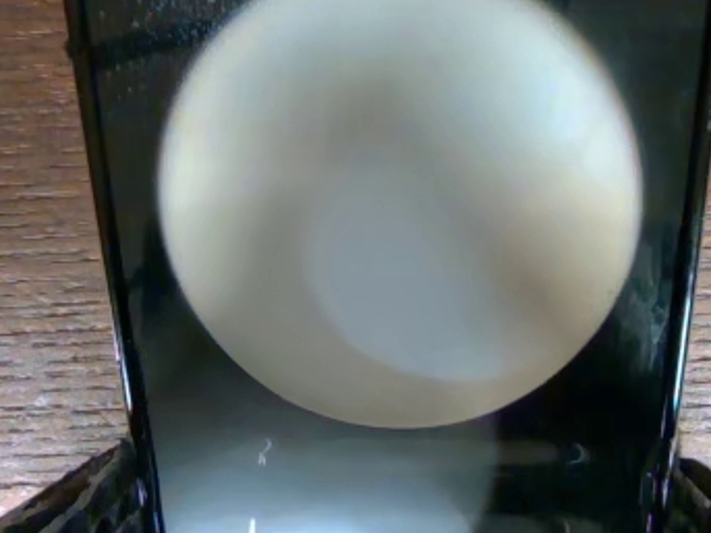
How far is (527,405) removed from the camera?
0.284 feet

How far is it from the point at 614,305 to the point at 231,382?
1.96 inches

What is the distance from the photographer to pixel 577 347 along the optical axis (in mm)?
84

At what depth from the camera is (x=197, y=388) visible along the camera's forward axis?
3.52 inches

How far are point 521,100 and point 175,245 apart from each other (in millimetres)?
45

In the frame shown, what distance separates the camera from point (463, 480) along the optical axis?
0.091 meters

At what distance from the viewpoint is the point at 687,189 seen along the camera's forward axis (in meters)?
0.079

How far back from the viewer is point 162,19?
7.8 centimetres

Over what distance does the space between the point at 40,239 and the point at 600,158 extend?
73 mm

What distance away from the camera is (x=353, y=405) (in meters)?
0.088

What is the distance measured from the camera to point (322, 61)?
0.250ft

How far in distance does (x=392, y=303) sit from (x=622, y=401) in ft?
0.110

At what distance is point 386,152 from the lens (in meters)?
0.078

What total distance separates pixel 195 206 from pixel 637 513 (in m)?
0.072

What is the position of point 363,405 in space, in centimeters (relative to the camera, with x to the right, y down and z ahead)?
(0.1, 1.8, 8.8)

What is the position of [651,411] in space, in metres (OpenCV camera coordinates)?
(0.040, 0.019, 0.087)

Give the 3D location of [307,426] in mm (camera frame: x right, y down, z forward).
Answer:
(-6, 21, 89)

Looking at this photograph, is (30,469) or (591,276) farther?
(30,469)

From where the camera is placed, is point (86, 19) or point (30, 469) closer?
point (86, 19)
